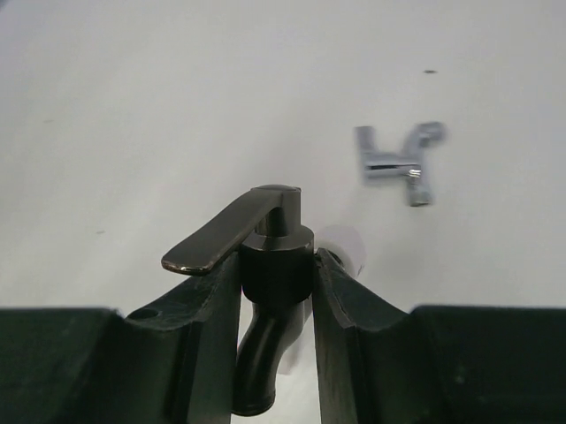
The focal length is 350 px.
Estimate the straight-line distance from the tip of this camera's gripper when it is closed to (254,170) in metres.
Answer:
0.221

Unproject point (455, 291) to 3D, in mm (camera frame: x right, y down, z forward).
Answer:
(147, 68, 296)

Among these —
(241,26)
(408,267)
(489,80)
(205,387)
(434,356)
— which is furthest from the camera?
(241,26)

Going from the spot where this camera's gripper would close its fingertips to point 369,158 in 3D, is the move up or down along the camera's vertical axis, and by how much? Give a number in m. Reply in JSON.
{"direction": "up", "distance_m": 0.069}

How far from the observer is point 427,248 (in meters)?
0.309

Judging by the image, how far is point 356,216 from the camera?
1.077 feet

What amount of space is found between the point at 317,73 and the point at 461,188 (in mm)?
190

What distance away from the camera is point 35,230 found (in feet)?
1.287

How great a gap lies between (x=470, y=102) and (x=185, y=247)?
33.9 centimetres

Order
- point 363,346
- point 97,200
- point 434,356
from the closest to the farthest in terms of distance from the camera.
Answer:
point 434,356
point 363,346
point 97,200

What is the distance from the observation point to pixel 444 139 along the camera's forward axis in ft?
1.079

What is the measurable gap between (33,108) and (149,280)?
0.290 metres

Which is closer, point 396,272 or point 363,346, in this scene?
point 363,346

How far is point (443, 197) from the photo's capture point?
12.49 inches

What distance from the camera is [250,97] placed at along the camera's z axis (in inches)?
15.11

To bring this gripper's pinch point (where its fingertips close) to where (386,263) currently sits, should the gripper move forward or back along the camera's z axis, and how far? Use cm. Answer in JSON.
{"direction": "forward", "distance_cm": 16.3}

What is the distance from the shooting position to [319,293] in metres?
0.116

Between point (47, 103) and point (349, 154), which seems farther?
point (47, 103)

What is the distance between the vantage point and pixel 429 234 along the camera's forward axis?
31.2cm

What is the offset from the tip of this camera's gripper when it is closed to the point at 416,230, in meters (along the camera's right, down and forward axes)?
(0.124, 0.000, 0.166)

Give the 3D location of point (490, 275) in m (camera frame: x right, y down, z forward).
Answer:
(0.177, 0.055, 0.294)

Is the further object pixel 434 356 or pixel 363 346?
pixel 363 346

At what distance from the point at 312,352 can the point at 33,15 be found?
1.913 ft

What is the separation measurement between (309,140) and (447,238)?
6.38 inches

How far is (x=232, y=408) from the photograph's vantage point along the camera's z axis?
0.396ft

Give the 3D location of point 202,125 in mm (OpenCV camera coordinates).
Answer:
(-91, -96, 386)

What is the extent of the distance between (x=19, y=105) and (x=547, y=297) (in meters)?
0.621
